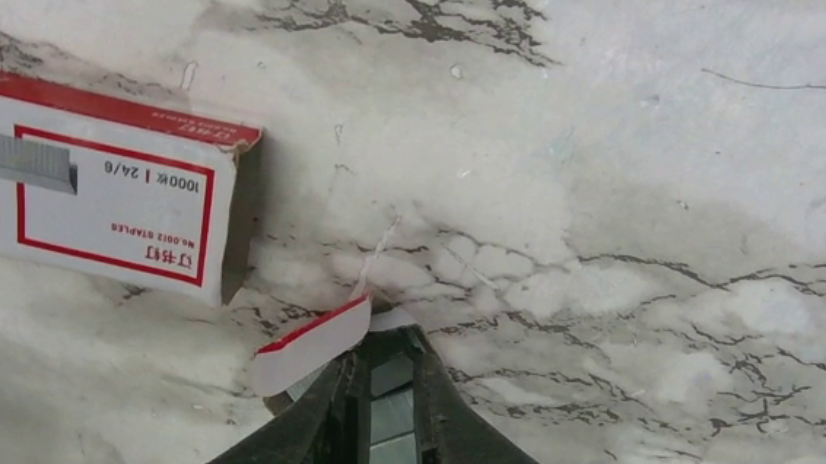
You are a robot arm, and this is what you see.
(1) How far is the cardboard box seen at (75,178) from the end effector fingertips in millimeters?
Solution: 79
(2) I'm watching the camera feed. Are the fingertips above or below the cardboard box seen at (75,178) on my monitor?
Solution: below
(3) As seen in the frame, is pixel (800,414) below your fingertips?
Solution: yes
